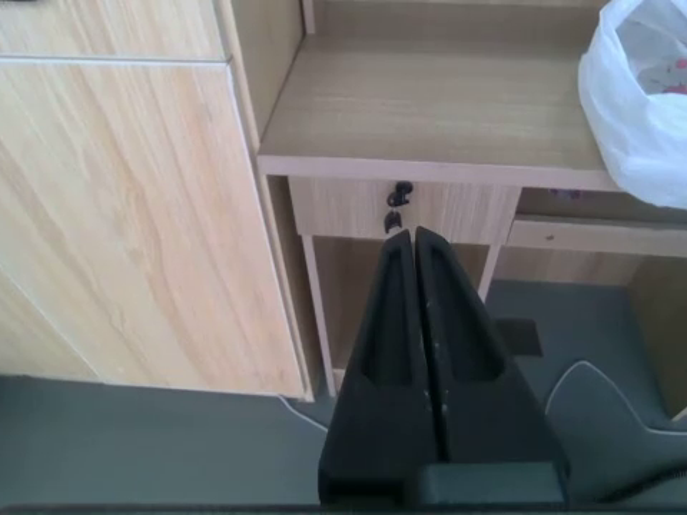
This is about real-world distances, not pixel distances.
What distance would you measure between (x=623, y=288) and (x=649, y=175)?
0.79 meters

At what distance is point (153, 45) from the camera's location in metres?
0.43

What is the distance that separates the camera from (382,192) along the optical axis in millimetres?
538

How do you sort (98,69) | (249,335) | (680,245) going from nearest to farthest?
(98,69) → (680,245) → (249,335)

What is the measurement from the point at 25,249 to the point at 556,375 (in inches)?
37.74

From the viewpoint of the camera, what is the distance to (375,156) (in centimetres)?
50.3

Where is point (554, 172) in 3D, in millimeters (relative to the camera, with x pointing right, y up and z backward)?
(218, 87, -486)

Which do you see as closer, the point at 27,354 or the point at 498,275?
the point at 27,354

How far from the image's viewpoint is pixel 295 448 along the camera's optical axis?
890mm

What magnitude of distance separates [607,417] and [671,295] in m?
0.28

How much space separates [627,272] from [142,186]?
1.03 meters

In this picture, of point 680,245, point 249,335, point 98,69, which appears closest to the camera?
point 98,69

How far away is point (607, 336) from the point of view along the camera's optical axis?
1024 mm

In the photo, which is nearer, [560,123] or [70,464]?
[560,123]

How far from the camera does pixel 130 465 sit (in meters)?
0.88

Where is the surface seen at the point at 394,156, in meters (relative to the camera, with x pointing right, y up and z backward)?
(0.053, 0.104, -0.503)

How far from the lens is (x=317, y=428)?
3.006 feet

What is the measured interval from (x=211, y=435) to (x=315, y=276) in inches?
17.34

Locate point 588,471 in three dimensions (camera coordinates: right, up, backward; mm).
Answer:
(457, -400, -859)

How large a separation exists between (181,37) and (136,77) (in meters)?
0.06

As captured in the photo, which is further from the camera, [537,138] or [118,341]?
[118,341]

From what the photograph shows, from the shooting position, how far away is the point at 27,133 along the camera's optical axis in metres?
0.51

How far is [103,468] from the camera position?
877 mm
